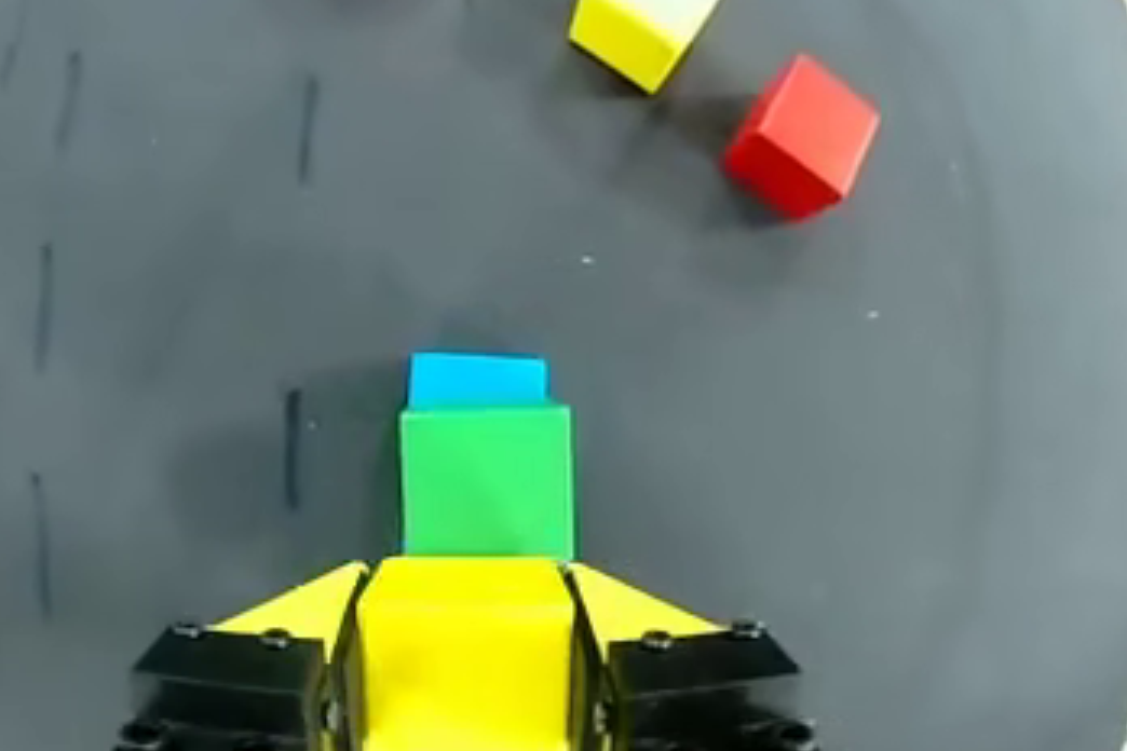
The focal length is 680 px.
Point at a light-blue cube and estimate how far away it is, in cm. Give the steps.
Pixel: (477, 380)
Edges: (409, 381), (548, 381)
Span in the image = 548 - 409 = 139 px
Actual span ≈ 3.1 cm
Depth = focal length · actual span / span in the image = 680 · 3.1 / 139 = 15.2 cm
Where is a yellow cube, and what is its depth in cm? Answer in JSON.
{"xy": [461, 665], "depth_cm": 8.7}
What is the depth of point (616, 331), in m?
0.181
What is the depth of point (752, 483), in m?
0.177
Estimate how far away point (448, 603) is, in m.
0.090
